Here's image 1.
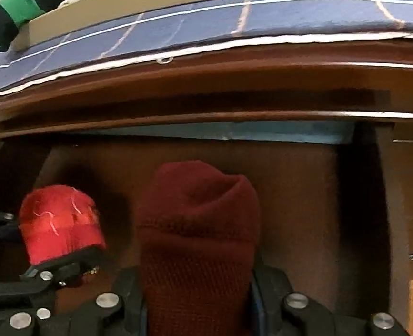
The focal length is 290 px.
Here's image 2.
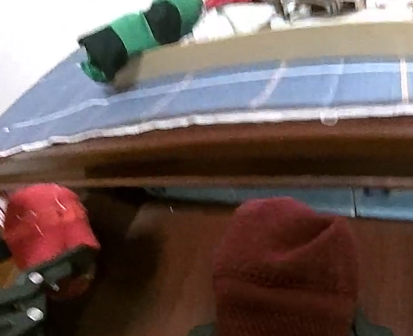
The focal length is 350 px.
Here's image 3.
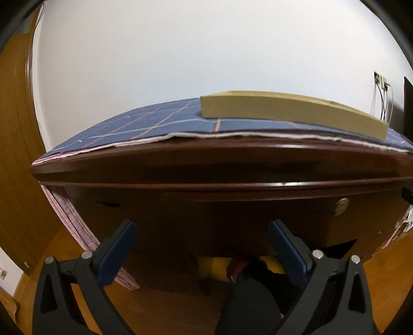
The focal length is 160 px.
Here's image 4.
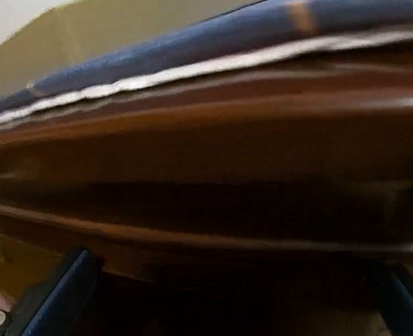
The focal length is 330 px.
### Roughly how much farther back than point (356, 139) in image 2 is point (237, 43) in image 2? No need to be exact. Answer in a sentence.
Relative to the camera, point (237, 43) in image 2 is deeper than point (356, 139) in image 2 by 9cm.

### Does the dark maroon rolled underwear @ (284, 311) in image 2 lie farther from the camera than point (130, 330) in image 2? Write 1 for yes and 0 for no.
0

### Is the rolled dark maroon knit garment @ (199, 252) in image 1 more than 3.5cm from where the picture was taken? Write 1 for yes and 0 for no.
1

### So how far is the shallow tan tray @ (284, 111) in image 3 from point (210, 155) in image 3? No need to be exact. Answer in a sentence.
The straight-line distance between the shallow tan tray @ (284, 111) in image 3 and point (210, 155) in image 3 is 11cm.

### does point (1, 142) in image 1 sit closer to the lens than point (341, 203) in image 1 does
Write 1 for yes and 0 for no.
0

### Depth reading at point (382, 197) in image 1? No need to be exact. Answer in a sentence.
Along the camera's viewing axis, point (382, 197) in image 1 is 16cm out.

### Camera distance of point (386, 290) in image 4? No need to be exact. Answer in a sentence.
Point (386, 290) in image 4 appears at a camera distance of 8cm.

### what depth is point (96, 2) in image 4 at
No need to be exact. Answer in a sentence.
Measured from the camera, point (96, 2) in image 4 is 12cm away.

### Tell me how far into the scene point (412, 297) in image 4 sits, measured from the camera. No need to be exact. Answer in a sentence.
Point (412, 297) in image 4 lies at roughly 7cm from the camera.

